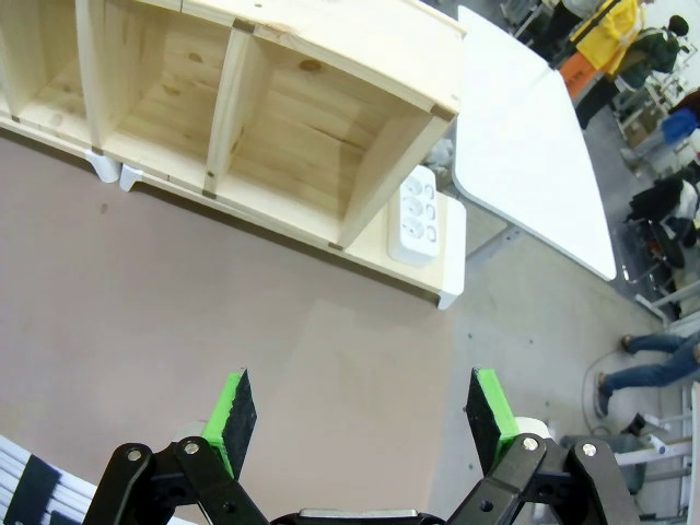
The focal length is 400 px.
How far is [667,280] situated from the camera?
9.353 ft

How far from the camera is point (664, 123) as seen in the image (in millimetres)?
2992

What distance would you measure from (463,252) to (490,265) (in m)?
1.540

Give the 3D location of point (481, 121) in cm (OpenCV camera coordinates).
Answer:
(36.4, -41.5, 100.1)

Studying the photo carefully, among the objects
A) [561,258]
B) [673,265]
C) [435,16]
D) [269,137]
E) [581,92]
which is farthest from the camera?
[581,92]

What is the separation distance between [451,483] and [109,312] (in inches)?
59.77

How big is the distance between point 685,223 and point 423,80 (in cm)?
351.0

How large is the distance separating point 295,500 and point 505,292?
185.1 centimetres

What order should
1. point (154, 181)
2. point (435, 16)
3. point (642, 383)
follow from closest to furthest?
point (435, 16), point (154, 181), point (642, 383)

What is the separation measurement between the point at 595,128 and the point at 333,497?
471.7cm

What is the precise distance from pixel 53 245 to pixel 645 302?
3628mm

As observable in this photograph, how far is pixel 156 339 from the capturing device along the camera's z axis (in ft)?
1.520

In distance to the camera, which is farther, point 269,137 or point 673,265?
point 673,265

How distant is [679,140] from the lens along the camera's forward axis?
285.6 cm

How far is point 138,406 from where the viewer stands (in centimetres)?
42.0

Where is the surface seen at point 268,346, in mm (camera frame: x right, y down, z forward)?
(-111, 101, 520)

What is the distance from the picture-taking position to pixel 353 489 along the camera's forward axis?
0.480 metres

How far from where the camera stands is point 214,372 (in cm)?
47.7

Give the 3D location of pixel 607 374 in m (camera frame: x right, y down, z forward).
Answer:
(1.600, 0.642, 2.036)

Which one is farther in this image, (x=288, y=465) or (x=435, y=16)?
(x=288, y=465)

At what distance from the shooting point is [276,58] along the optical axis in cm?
48.1

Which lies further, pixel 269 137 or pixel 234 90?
pixel 269 137

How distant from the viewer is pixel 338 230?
55.6 cm
